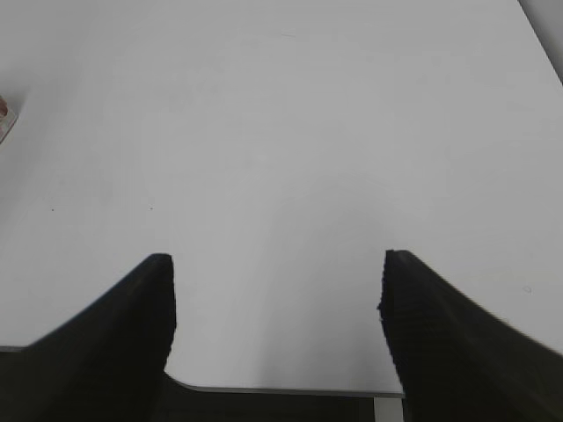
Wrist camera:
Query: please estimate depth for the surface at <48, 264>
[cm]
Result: Estimated at 38.3 cm.
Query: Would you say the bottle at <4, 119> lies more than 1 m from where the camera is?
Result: Nope
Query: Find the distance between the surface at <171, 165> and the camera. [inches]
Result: 17.6 in, roughly.
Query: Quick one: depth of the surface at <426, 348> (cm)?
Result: About 9.1 cm from the camera.
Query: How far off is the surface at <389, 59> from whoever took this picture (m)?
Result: Its depth is about 0.543 m.
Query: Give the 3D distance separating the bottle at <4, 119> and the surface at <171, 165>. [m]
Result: Approximately 0.179 m.
